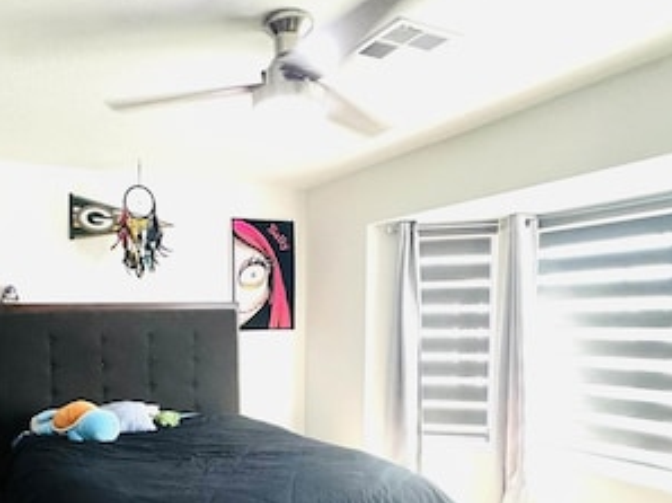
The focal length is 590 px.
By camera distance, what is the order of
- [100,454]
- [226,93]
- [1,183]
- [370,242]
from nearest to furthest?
[226,93]
[100,454]
[1,183]
[370,242]

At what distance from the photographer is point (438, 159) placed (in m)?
3.82

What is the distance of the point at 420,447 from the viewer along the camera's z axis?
3.95m

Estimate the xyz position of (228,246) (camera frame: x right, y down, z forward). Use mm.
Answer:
(-816, -13, 4373)

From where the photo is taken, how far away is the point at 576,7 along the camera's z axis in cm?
238

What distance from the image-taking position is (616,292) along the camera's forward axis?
3738 millimetres

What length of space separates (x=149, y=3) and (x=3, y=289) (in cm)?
219

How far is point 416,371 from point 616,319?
1.15 meters

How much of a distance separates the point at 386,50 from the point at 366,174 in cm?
184

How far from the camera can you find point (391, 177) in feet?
13.5

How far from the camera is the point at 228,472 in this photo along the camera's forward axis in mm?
2397

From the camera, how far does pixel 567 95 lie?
3.20 meters

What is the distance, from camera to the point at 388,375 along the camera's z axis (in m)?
4.14

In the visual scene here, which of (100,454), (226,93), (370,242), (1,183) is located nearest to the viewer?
(226,93)

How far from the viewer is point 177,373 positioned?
12.5ft

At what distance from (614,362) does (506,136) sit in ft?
4.69

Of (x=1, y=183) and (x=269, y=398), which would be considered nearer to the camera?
(x=1, y=183)

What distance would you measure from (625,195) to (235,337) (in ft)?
7.89

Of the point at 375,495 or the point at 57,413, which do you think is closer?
the point at 375,495

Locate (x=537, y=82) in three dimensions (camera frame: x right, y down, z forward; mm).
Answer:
(827, -690, 3023)

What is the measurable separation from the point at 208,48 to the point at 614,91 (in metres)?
1.76

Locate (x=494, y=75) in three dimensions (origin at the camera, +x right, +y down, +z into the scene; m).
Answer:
(0.62, -0.70, 2.90)
